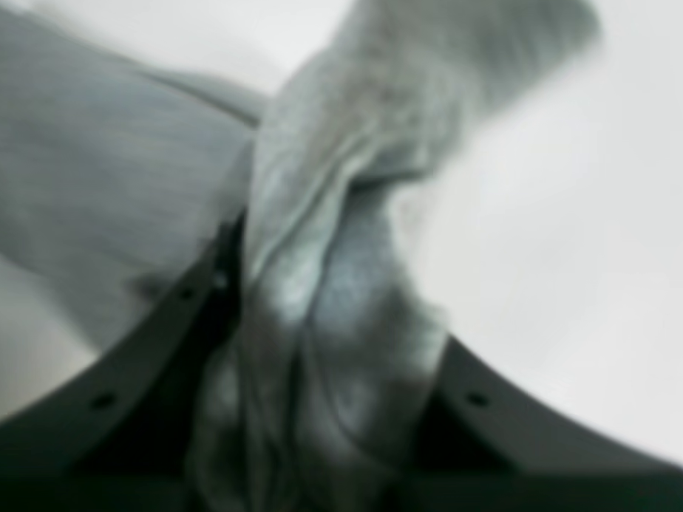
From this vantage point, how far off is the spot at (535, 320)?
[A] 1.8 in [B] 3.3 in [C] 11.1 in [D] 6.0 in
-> [C]
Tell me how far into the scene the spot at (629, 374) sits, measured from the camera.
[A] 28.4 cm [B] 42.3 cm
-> [A]
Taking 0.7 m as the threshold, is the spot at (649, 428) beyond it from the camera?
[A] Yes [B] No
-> [B]
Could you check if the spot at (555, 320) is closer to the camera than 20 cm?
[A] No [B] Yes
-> [A]
